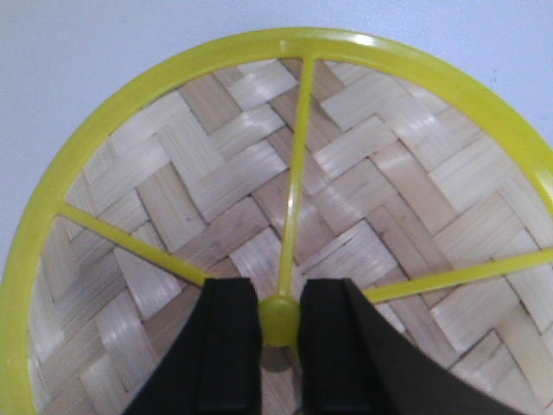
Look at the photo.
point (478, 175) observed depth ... 6 in
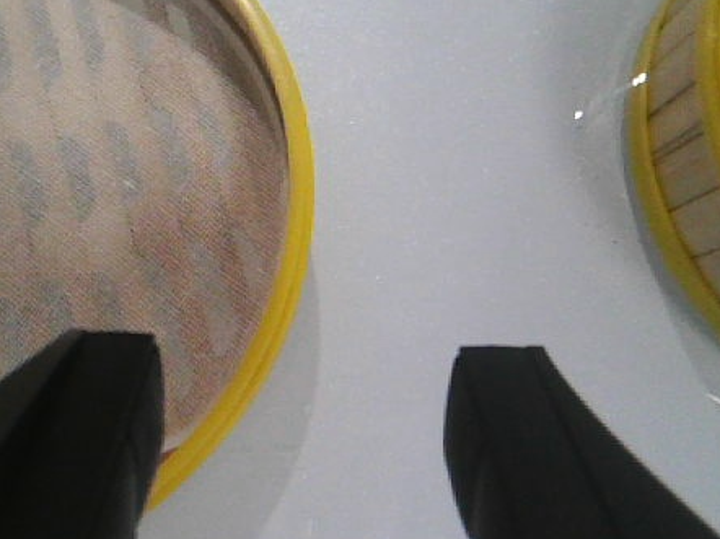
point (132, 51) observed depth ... 11 in
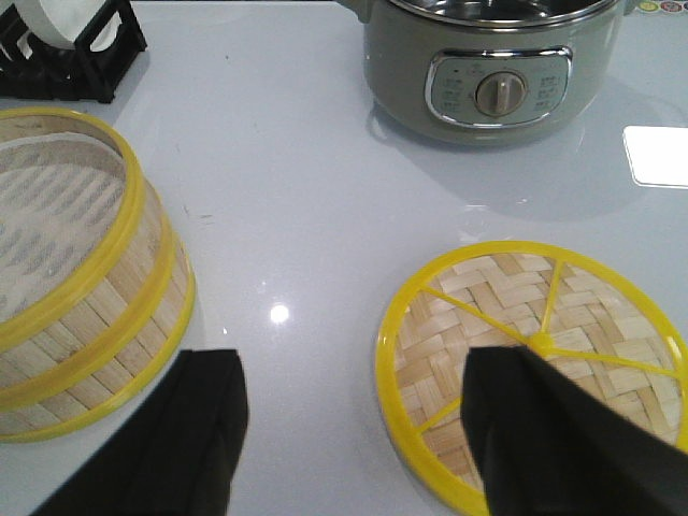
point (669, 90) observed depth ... 23 in
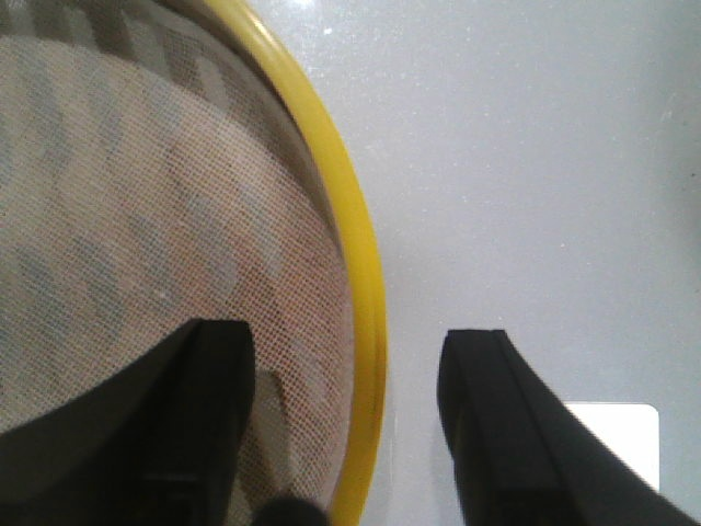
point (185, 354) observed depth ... 4 in
